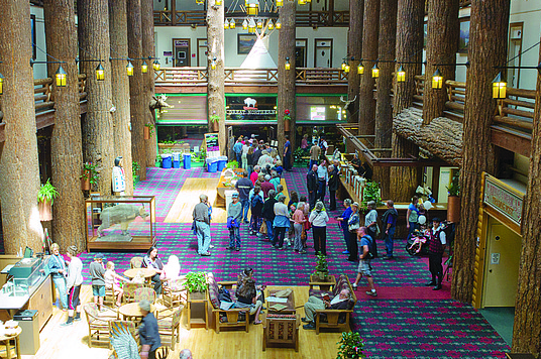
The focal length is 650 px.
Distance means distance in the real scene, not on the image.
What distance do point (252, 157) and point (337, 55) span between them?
503 inches

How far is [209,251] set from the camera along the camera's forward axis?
16.3 m

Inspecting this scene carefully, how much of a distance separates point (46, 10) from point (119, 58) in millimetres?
5346

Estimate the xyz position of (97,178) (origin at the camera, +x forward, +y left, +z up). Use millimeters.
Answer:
(17285, 4626, -5)

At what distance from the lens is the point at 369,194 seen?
55.4 ft

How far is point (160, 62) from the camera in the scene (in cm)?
3392

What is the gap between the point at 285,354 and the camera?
10.8m

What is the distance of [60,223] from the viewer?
51.3 feet

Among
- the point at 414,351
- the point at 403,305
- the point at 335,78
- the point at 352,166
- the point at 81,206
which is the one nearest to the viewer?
the point at 414,351

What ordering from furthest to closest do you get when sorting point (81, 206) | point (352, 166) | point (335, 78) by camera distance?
point (335, 78)
point (352, 166)
point (81, 206)

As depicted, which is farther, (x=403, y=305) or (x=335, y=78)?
(x=335, y=78)

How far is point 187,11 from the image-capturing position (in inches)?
1367

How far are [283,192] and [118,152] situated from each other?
5386 millimetres

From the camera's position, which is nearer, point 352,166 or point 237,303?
point 237,303

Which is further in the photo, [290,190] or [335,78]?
[335,78]

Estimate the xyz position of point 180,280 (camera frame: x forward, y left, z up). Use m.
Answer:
(12.49, 1.76, -1.98)

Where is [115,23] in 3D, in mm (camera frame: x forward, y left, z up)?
(20536, 4853, 4836)

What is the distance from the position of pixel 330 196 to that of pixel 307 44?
15.1 metres

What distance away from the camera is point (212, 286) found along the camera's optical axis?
12.2 metres

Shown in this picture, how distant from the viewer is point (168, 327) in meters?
11.1

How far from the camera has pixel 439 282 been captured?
1400 centimetres

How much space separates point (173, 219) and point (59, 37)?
640 cm

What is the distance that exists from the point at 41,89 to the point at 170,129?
769 inches
